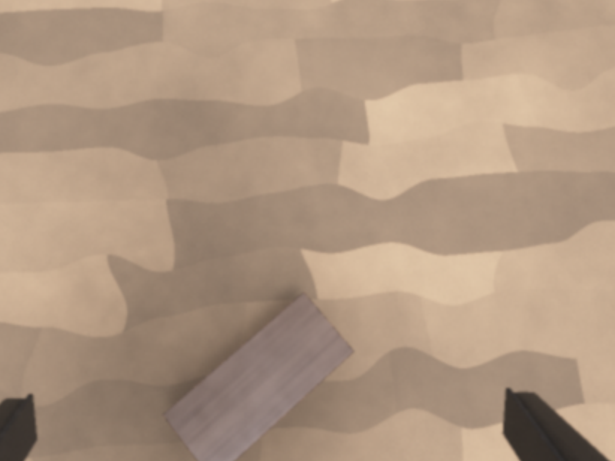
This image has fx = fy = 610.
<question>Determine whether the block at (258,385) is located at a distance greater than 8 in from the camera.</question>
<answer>Yes.</answer>
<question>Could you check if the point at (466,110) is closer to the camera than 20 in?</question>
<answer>Yes.</answer>
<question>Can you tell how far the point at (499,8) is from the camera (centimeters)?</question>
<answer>Maybe 37.1 cm.</answer>
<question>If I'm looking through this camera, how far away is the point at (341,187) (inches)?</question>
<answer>13.2 in.</answer>
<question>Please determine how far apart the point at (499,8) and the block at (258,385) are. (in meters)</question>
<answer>My estimate is 0.266 m.</answer>
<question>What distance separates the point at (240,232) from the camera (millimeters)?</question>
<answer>Roughly 323 mm.</answer>
